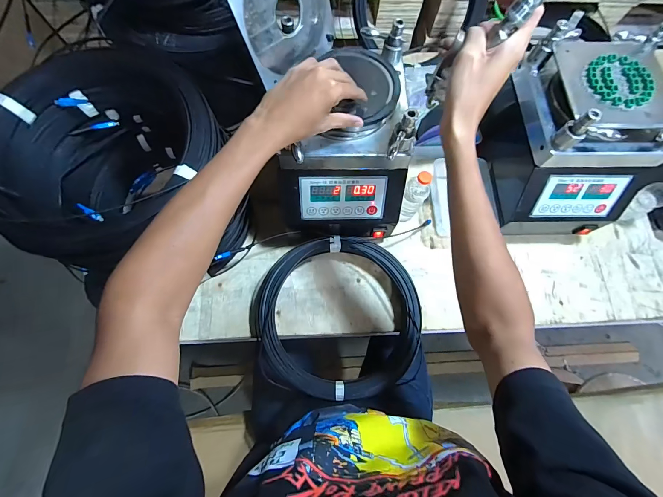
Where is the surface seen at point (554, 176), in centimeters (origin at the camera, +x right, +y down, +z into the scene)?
(39.4, -12.7, 54.6)

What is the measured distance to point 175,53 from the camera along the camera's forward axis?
559 millimetres

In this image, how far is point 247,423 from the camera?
686 mm

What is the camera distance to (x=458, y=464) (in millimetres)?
276

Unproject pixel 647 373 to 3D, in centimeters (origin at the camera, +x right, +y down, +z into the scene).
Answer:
(136.5, 54.0, 133.5)

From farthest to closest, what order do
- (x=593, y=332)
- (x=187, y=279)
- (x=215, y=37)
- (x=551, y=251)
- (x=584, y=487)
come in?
(x=593, y=332)
(x=551, y=251)
(x=215, y=37)
(x=187, y=279)
(x=584, y=487)

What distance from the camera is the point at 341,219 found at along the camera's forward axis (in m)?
0.592

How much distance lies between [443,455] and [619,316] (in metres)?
0.595

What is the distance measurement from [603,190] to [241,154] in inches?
24.74

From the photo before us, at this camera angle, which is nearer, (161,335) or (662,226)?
(161,335)

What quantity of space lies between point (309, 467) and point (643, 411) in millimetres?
875

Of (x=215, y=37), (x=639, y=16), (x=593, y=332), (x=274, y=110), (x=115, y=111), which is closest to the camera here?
(x=274, y=110)

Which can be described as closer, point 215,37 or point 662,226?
point 215,37

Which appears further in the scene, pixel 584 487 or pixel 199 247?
pixel 199 247

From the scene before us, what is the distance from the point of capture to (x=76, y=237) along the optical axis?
407mm

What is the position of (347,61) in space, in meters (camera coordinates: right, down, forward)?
(0.026, -0.303, 0.502)

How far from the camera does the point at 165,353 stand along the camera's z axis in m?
0.279

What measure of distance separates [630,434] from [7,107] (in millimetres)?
1323

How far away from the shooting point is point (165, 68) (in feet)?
1.432

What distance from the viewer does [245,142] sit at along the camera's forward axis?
0.369 metres

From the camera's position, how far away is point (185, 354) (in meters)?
1.258

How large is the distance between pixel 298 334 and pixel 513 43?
0.548m

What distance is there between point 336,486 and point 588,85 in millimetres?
656
